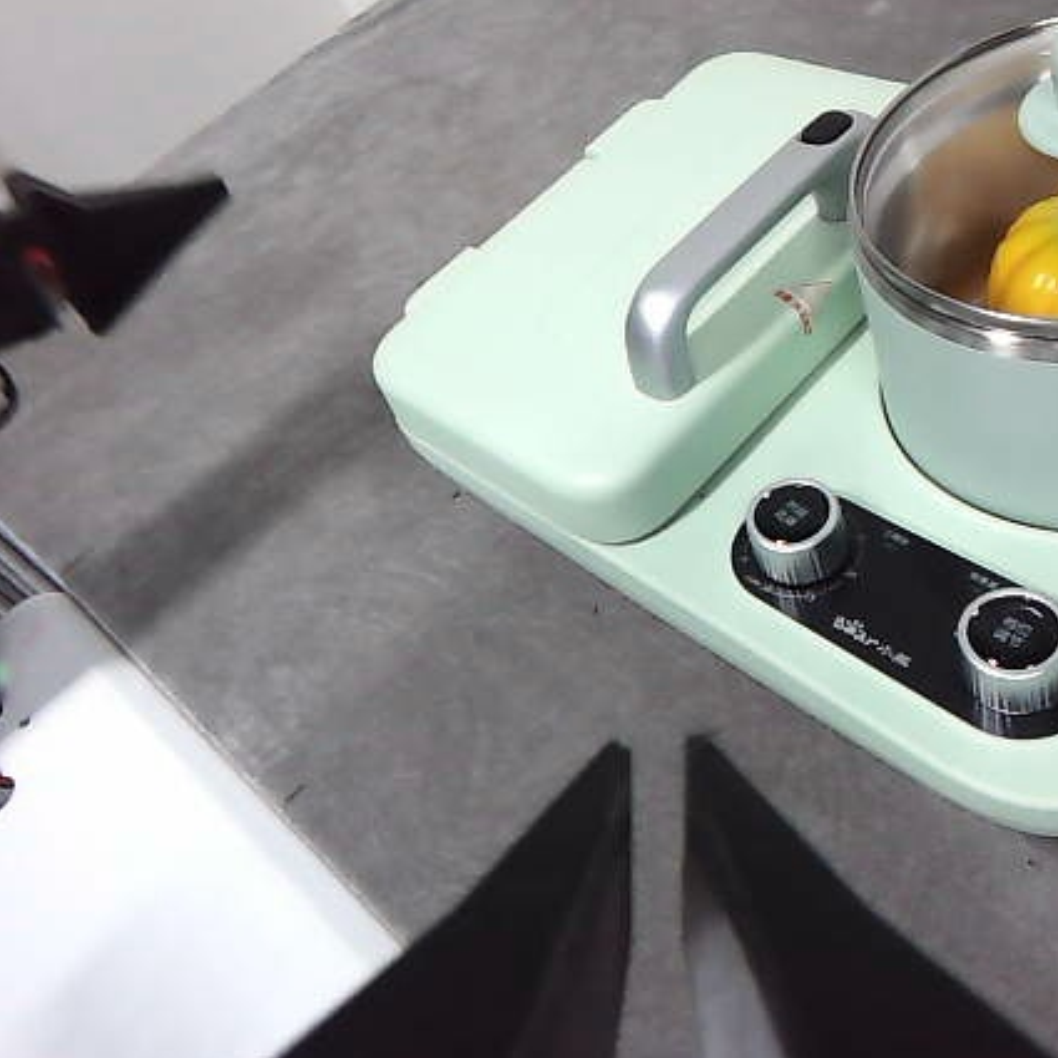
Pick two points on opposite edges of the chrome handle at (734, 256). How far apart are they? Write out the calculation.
Real span: about 13.5 cm
Opposite edges: (631, 370), (866, 113)
Apparent span = sqrt((866 - 631)^2 + (370 - 113)^2) = 348 px
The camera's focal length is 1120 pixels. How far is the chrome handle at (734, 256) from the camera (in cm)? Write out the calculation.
Depth = focal length * real span / apparent span = 1120 * 13.5 / 348 = 43.4 cm
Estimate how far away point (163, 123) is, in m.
1.447
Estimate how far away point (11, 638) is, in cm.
56.5
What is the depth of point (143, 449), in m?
0.637
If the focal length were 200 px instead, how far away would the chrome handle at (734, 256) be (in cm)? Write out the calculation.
Depth = focal length * real span / apparent span = 200 * 13.5 / 348 = 7.8 cm
